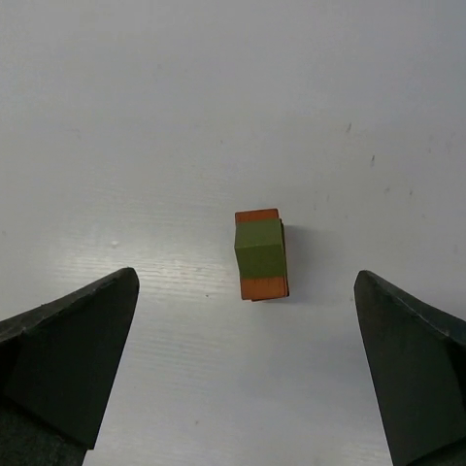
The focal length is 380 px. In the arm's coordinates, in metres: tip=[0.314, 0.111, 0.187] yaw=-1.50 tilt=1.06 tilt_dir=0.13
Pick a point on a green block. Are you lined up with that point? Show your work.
Green block: pixel (260, 248)
Spot straight below the gripper: (267, 289)
Error right in the image ≈ -0.003 m
Error up in the image ≈ 0.025 m
Image right, in the arm's axes = (cos(yaw), sin(yaw)) = (cos(-1.50), sin(-1.50)) = (0.071, -0.997)
Image up, in the arm's axes = (-sin(yaw), cos(yaw)) = (0.997, 0.071)
Move = error right × image right + error up × image up = -0.003 × (0.071, -0.997) + 0.025 × (0.997, 0.071) = (0.025, 0.005) m
Goal = tip + move = (0.314, 0.111) + (0.025, 0.005) = (0.339, 0.116) m
Length of the move = √(0.025² + 0.005²) = 0.025 m
Lined up (within 0.02 m)? 0.025 ≥ 0.02, so no
